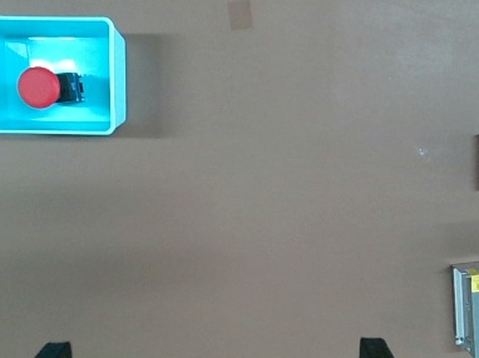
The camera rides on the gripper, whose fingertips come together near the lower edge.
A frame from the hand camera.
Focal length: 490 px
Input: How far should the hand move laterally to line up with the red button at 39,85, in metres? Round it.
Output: 0.18m left.
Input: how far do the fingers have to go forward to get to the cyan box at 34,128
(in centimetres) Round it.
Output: 32cm.
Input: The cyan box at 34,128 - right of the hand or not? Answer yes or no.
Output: No.
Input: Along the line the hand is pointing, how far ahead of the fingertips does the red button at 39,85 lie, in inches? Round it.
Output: 11in.
